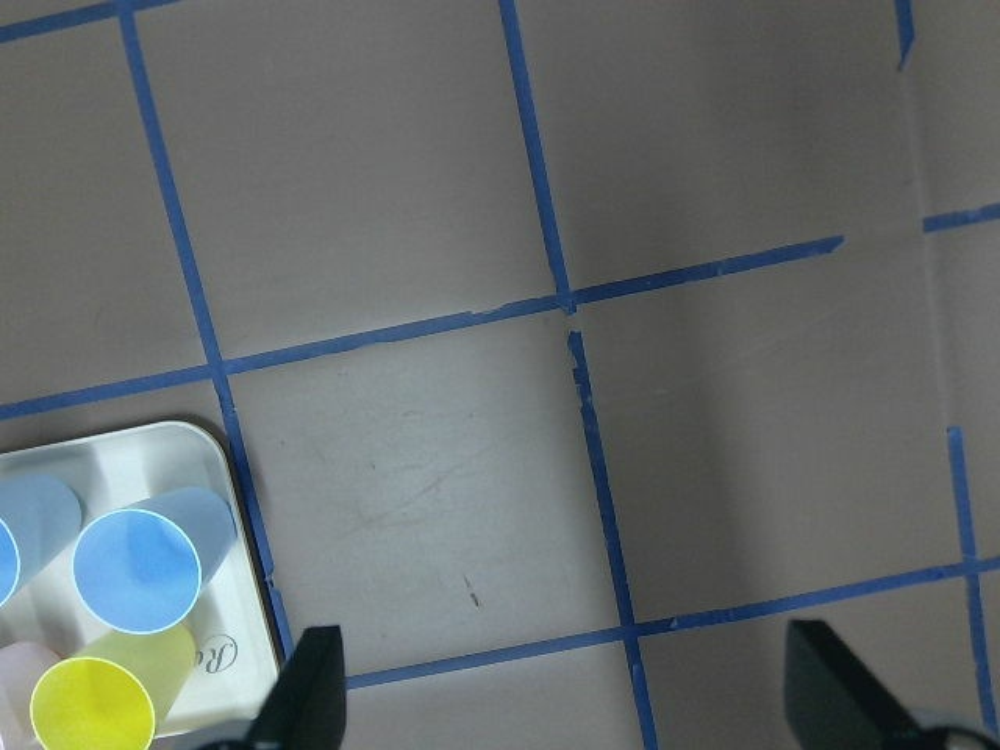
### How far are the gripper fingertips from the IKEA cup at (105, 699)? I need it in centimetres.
40.5 cm

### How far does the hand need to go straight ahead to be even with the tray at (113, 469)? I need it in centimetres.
33.2 cm

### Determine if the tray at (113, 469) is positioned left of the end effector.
yes

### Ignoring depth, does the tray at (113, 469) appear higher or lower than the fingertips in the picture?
higher

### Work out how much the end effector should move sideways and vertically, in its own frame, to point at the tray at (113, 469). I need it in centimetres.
left: 28.1 cm / down: 4.1 cm

